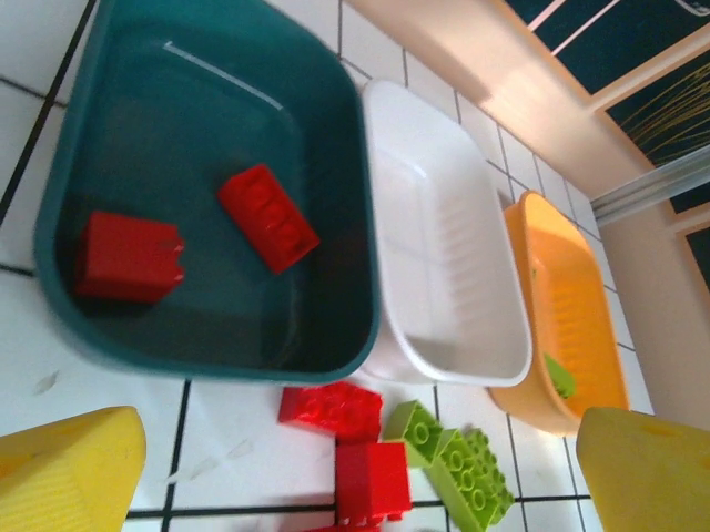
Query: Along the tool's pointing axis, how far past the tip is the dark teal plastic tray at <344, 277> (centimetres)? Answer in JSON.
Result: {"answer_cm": 17.1}
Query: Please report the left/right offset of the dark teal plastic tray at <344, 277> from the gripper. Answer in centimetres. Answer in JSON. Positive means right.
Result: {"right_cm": -0.8}
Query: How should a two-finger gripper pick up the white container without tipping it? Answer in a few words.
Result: Pinch its rim and lift level
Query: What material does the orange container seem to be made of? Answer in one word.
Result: Plastic
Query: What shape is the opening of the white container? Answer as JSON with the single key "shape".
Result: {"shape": "rounded rectangle"}
